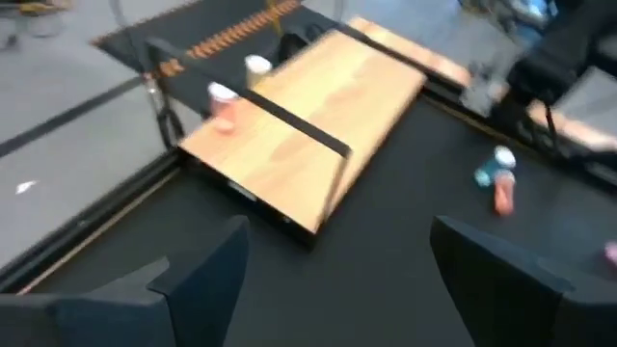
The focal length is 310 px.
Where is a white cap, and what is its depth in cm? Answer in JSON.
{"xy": [257, 64], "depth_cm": 39.7}
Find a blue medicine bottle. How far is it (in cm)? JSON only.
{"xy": [502, 162], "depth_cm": 44.7}
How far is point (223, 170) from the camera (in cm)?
36.1
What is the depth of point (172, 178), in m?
0.393
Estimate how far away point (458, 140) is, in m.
0.549
